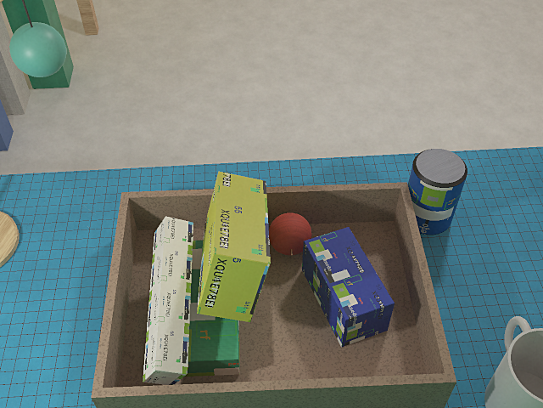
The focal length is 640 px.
Input: Estimate the distance from the camera to the ball located at (37,49). Use inches. Reply in plain English.
Output: Roughly 30.1 inches from the viewpoint.
Input: Estimate how far from the lens the box located at (234,248) is. Use inches. Reply in plain English.
Output: The box located at (234,248) sits about 27.8 inches away.
Input: Which is the far one, the mug located at (523,367) or the surface at (539,123)? Reply in plain English.
Output: Farther: the surface at (539,123)
Input: which is nearer, the surface at (378,22) or the surface at (184,342)
Reply in plain English.
Output: Closer: the surface at (184,342)
Input: What's the camera depth reading for the surface at (372,374), in inches? Reply in plain English.
Output: 31.0 inches.
Input: Can you tell how far the surface at (262,204) is from the camera, in inches? Reply in plain English.
Output: Estimated at 31.2 inches.
Input: Give me the difference in range between the surface at (6,103) and the surface at (296,187), the first being farther. Use inches. Reply in plain English.
Output: I'd say 46.5 inches.
